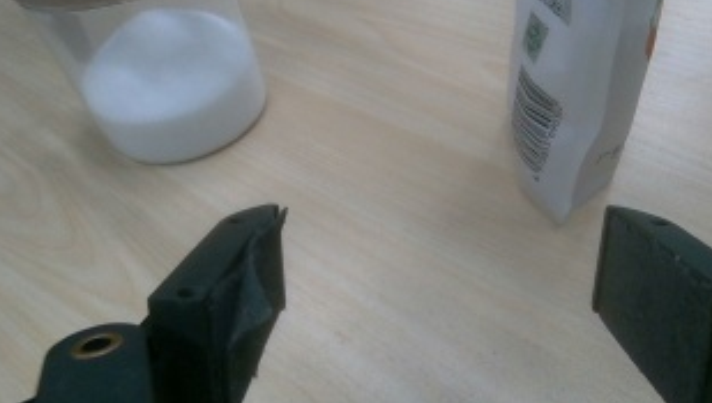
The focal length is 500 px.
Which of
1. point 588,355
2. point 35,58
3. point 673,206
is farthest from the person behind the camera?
point 35,58

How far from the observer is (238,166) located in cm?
22.8

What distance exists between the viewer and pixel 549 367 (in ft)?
0.48

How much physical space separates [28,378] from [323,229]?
109 millimetres

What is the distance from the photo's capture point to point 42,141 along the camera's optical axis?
0.862 ft

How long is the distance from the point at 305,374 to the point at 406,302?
40mm

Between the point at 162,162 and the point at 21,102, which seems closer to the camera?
the point at 162,162

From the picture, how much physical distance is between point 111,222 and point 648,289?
204 millimetres

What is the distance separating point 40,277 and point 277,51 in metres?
0.17

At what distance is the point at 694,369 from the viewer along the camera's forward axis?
0.07 m

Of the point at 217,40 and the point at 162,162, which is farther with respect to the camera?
the point at 162,162

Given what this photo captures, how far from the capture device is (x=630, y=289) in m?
0.09

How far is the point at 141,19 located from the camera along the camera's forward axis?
0.612 ft

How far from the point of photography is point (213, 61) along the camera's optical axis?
21.3cm

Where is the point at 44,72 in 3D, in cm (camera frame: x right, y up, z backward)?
(-18.4, 7.7, -31.0)

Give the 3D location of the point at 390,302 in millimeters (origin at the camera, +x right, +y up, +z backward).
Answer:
(12, -35, -170)

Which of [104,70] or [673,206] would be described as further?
[104,70]

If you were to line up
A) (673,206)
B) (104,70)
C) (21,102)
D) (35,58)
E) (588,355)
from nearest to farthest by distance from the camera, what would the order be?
(588,355)
(673,206)
(104,70)
(21,102)
(35,58)

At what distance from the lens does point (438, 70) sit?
0.26m

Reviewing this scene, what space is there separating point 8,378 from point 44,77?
200 millimetres

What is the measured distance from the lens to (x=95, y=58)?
0.20 m

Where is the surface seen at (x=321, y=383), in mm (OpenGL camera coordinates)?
(-10, -56, -155)

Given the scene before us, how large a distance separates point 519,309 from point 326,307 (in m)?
0.07
